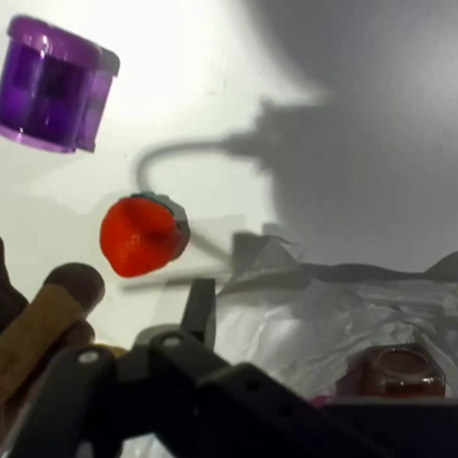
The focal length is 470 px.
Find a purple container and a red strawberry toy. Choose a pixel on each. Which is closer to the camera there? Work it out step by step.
Purple container: at (46, 85), depth: about 23.5 cm
Red strawberry toy: at (138, 236), depth: about 26.1 cm
Comparison: 23.5 < 26.1
Answer: purple container
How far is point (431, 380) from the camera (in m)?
0.293
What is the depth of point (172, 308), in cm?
31.9
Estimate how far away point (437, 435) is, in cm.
8.7
